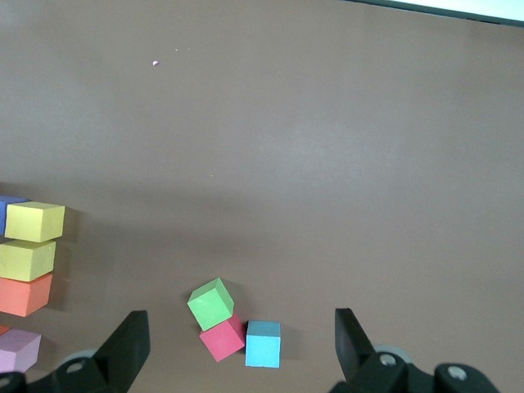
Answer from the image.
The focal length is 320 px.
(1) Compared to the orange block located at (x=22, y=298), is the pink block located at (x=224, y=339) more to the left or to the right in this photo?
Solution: Right
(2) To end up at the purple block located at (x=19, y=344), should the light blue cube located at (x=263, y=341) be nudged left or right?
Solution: Left
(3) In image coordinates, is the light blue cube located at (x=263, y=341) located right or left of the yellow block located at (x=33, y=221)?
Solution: Right
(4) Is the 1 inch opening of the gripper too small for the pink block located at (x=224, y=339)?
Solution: Yes
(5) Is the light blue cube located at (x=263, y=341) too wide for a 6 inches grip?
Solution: No
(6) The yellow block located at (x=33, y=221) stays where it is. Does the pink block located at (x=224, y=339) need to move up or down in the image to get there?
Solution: Up
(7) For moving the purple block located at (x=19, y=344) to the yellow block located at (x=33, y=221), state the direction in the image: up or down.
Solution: Up
